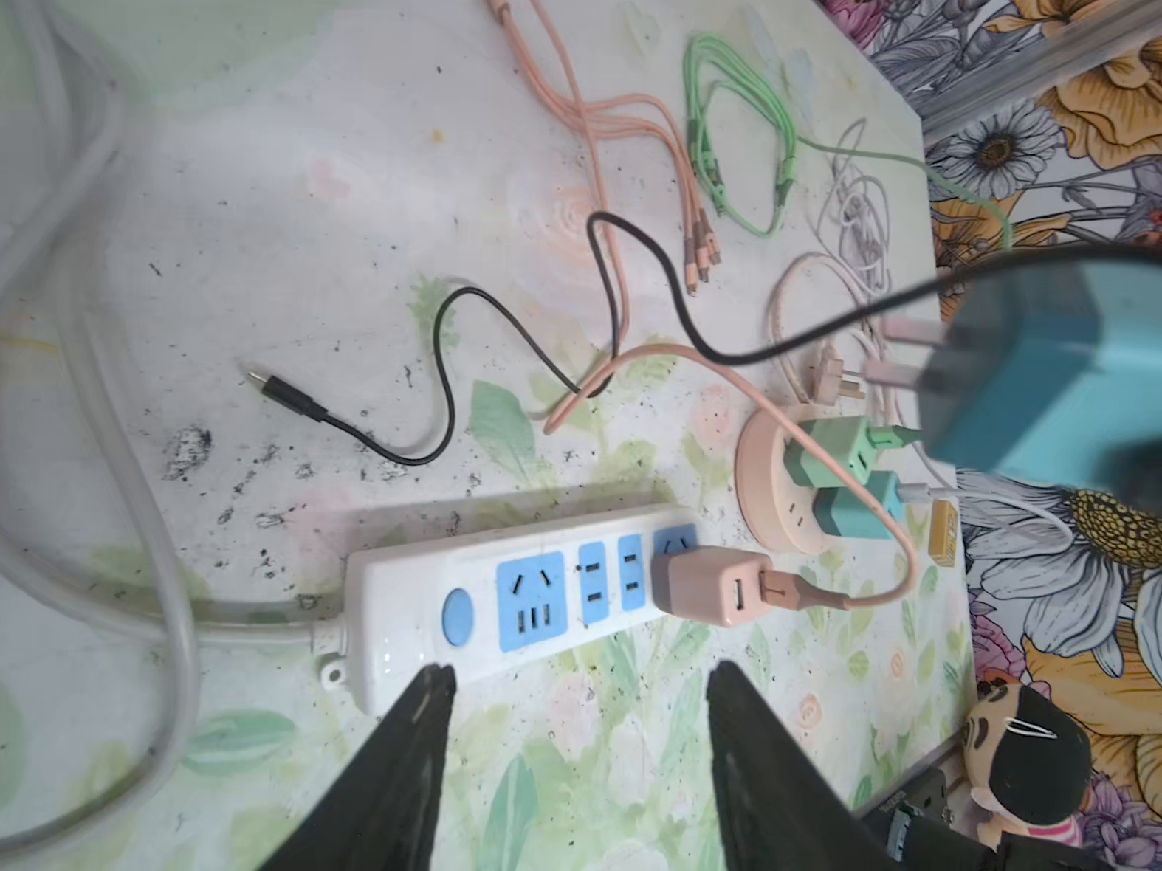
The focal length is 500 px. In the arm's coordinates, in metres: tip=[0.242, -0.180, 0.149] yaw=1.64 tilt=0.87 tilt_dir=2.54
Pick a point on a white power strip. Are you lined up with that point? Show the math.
White power strip: at (404, 591)
Where the gripper would land if lowered vertically: (399, 608)
Gap right in the picture ≈ 0.001 m
Gap up in the picture ≈ 0.005 m
Picture right, in the arm's axes = (cos(yaw), sin(yaw)) = (cos(1.64), sin(1.64)) = (-0.069, 0.998)
Picture up, in the arm's axes = (-sin(yaw), cos(yaw)) = (-0.998, -0.069)
Move = gap right × picture right + gap up × picture up = 0.001 × (-0.069, 0.998) + 0.005 × (-0.998, -0.069) = (-0.005, 0.001) m
Target = tip + move = (0.242, -0.180) + (-0.005, 0.001) = (0.237, -0.179) m
Length of the move = √((-0.005)² + 0.001²) = 0.005 m
Lined up (within 0.02 m)? 0.005 < 0.02, so yes
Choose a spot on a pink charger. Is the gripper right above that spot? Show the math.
Pink charger: at (707, 584)
Where the gripper would land if lowered vertically: (399, 608)
Gap right in the picture ≈ 0.125 m
Gap up in the picture ≈ 0.000 m
Picture right, in the arm's axes = (cos(yaw), sin(yaw)) = (cos(1.64), sin(1.64)) = (-0.069, 0.998)
Picture up, in the arm's axes = (-sin(yaw), cos(yaw)) = (-0.998, -0.069)
Move = gap right × picture right + gap up × picture up = 0.125 × (-0.069, 0.998) + 0.000 × (-0.998, -0.069) = (-0.009, 0.125) m
Target = tip + move = (0.242, -0.180) + (-0.009, 0.125) = (0.233, -0.055) m
Length of the move = √((-0.009)² + 0.125²) = 0.125 m
Lined up (within 0.02 m)? 0.125 ≥ 0.02, so no
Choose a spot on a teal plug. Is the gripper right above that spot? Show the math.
Teal plug: at (1118, 370)
Where the gripper would land if lowered vertically: (399, 608)
Gap right in the picture ≈ 0.062 m
Gap up in the picture ≈ 0.054 m
Picture right, in the arm's axes = (cos(yaw), sin(yaw)) = (cos(1.64), sin(1.64)) = (-0.069, 0.998)
Picture up, in the arm's axes = (-sin(yaw), cos(yaw)) = (-0.998, -0.069)
Move = gap right × picture right + gap up × picture up = 0.062 × (-0.069, 0.998) + 0.054 × (-0.998, -0.069) = (-0.058, 0.058) m
Target = tip + move = (0.242, -0.180) + (-0.058, 0.058) = (0.184, -0.122) m
Length of the move = √((-0.058)² + 0.058²) = 0.082 m
Lined up (within 0.02 m)? 0.082 ≥ 0.02, so no
